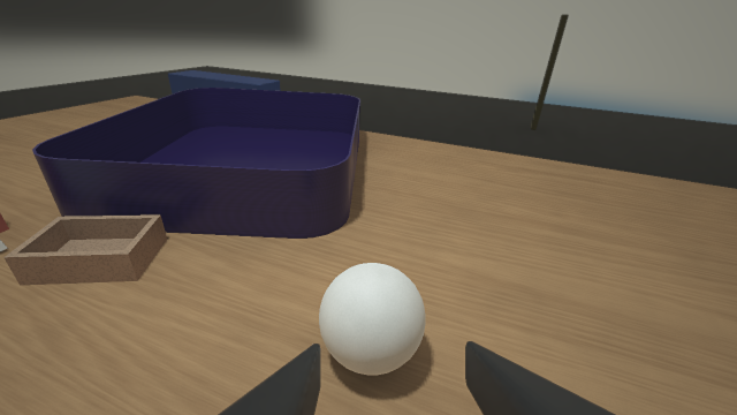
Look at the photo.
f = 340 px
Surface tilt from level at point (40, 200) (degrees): 0
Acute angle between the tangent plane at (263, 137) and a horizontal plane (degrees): 0
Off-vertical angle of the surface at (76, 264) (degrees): 0
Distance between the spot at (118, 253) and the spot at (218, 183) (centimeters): 8.1
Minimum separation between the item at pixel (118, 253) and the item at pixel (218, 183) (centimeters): 1.0
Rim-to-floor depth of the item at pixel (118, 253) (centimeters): 1.9
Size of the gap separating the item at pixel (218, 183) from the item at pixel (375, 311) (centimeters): 9.6
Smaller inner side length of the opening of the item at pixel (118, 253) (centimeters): 4.3
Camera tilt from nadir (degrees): 61
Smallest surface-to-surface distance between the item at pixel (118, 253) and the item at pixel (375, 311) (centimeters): 14.3
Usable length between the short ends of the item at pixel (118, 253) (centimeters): 6.5
